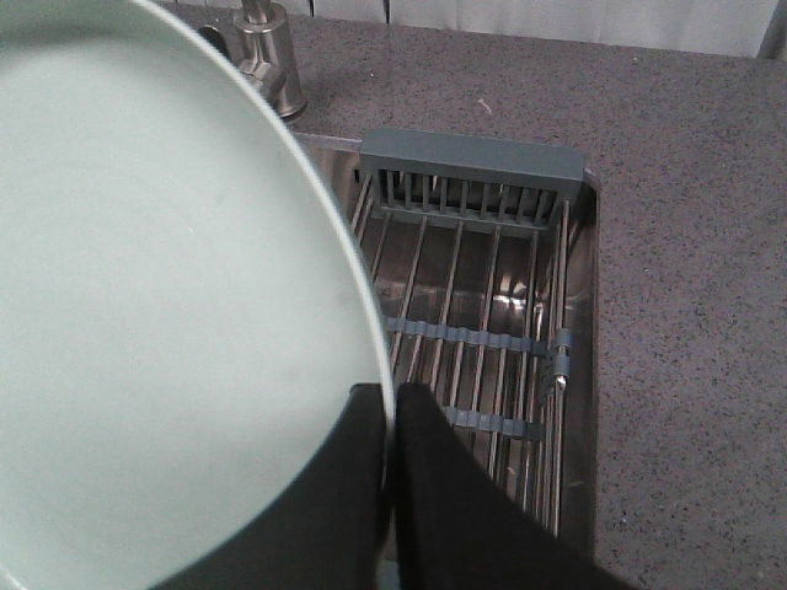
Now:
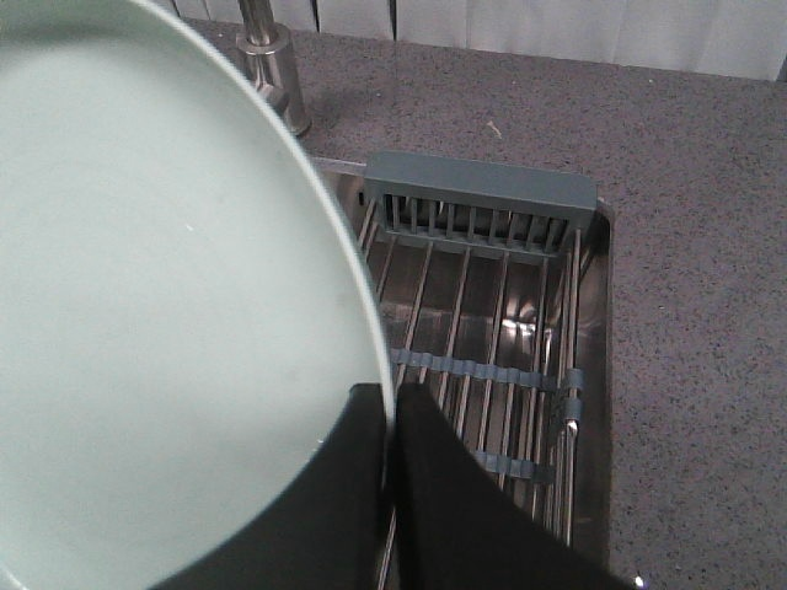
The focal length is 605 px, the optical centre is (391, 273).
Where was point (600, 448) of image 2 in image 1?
[588, 401]
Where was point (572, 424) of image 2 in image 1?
[561, 379]
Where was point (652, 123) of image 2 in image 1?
[637, 99]
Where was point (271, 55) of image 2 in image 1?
[268, 34]
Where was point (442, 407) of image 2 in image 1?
[437, 375]
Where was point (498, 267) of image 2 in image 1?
[490, 241]
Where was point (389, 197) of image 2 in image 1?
[383, 172]
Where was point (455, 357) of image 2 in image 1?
[449, 324]
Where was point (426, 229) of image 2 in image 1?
[420, 204]
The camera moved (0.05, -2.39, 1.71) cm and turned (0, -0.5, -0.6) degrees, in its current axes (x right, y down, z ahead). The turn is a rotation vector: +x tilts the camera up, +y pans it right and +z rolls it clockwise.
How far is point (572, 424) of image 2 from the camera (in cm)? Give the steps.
Same point in image 1: (561, 379)
Lens distortion: small
With the camera's turn undone = (561, 379) rotated by (0, 0.5, 0.6) degrees = (566, 381)
Shift in y = 381 - 424 = -43 px
Pixels from centre = 381 - 273 = 108 px
Depth = (focal length * move down - pixels from centre * move ahead) / shift = (605 * (-2.39) - 108 * 1.71) / (-43) = (-1445.95 - 184.68) / (-43) = -1630.63 / (-43) = 37.9 cm
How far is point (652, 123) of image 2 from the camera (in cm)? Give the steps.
Same point in image 1: (637, 99)
Lens distortion: small
With the camera's turn undone = (637, 99) rotated by (0, 0.5, 0.6) degrees = (645, 101)
Shift in y = 101 - 123 = -22 px
Pixels from centre = 101 - 273 = -172 px
Depth = (focal length * move down - pixels from centre * move ahead) / shift = (605 * (-2.39) - (-172) * 1.71) / (-22) = (-1445.95 - (-294.12)) / (-22) = -1151.83 / (-22) = 52.4 cm
